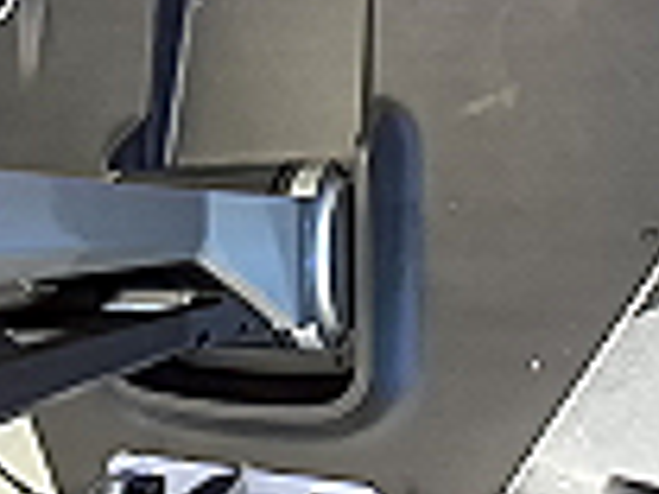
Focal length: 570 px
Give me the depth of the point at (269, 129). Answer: 472 mm.
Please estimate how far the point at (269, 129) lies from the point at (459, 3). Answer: 177 mm.
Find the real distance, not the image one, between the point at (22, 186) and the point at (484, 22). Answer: 323 mm.
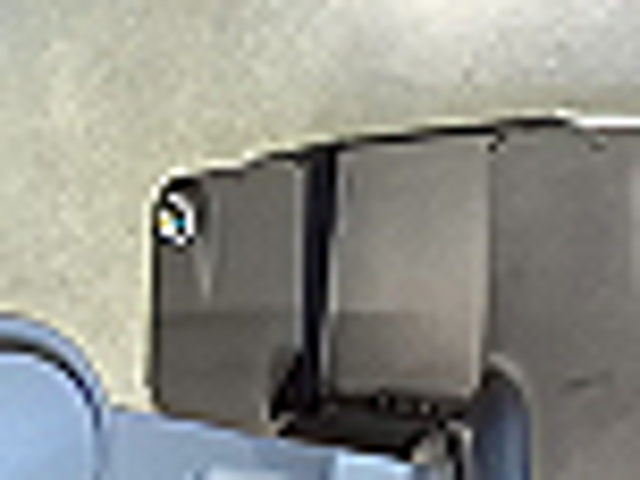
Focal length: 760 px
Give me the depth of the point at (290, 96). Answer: 1067 mm.
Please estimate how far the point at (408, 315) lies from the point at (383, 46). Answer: 418 mm.
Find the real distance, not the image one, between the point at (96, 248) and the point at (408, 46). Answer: 712 mm.
